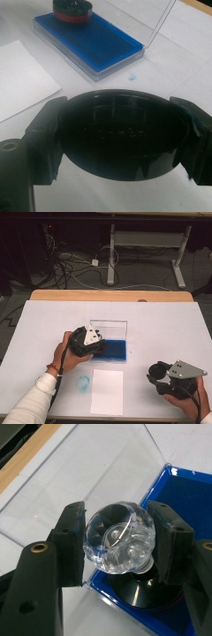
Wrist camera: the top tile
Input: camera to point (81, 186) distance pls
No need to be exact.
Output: around 0.15 m
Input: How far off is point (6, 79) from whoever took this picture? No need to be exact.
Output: around 0.20 m
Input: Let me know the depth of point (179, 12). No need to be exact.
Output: around 0.37 m
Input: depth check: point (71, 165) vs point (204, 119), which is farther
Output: point (71, 165)
